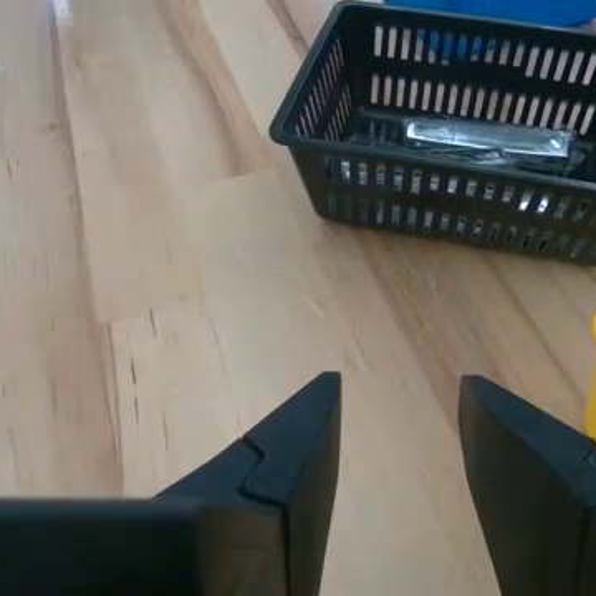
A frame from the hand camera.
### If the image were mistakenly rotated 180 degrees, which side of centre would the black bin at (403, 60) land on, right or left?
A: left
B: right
A

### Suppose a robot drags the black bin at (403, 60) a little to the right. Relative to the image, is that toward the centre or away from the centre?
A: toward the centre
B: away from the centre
B

